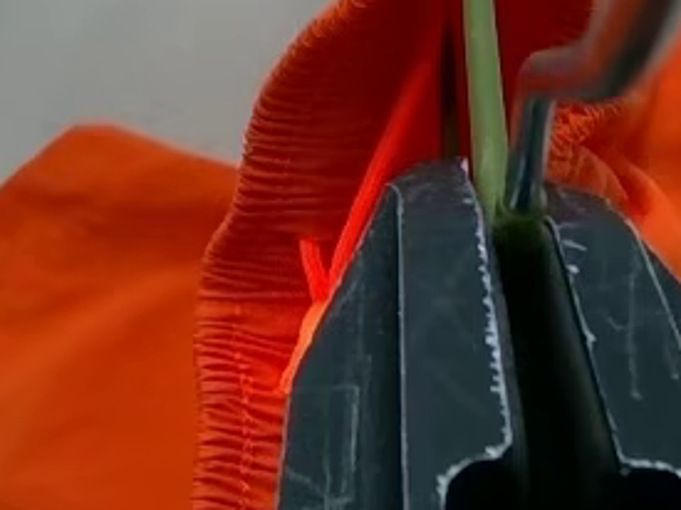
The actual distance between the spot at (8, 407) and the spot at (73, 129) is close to 9 centimeters.
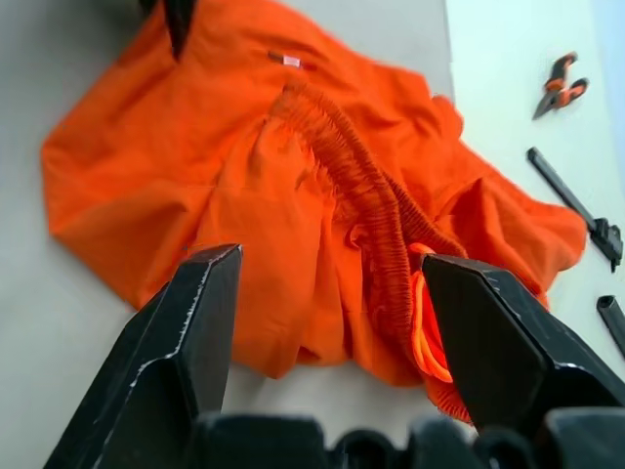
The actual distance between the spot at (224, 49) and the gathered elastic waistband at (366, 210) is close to 13 centimeters.
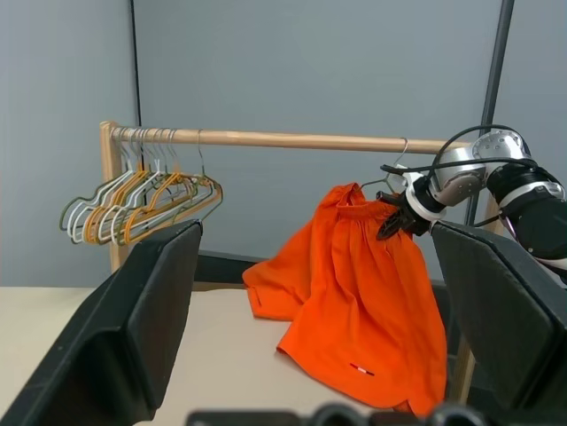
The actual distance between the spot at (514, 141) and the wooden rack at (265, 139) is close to 39 centimeters.
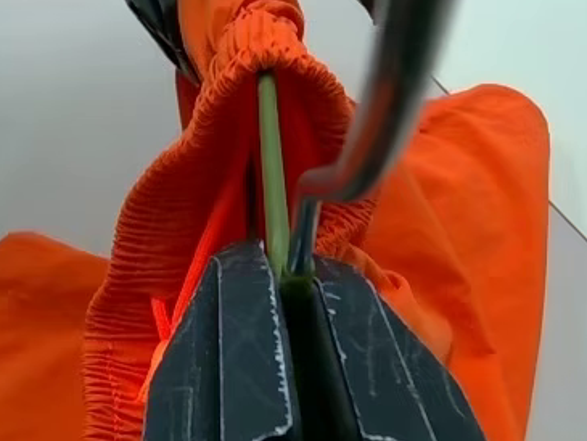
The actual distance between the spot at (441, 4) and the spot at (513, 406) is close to 24 centimeters.
